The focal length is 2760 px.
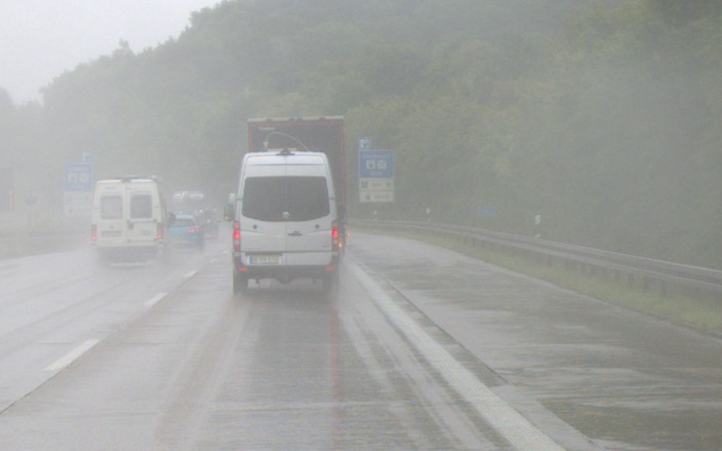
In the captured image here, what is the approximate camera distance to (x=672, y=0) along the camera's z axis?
77912 millimetres

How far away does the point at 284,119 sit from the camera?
7305 centimetres

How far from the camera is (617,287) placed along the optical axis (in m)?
49.6

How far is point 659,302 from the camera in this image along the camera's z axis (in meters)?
42.7

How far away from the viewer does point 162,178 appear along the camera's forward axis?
73.5 metres

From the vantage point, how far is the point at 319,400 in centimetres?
4926
